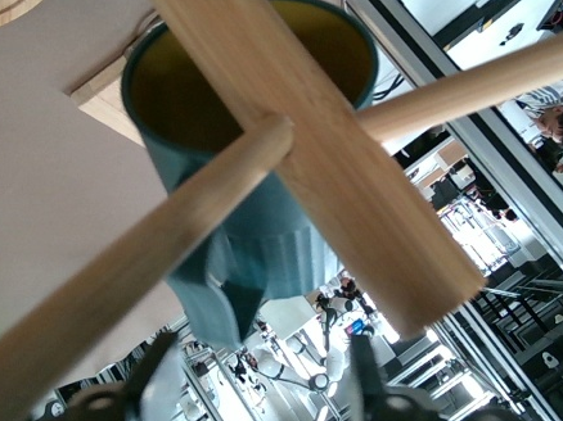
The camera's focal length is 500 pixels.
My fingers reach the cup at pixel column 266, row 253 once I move 0.1 in right, 1.6 in up and 0.0 in forward.
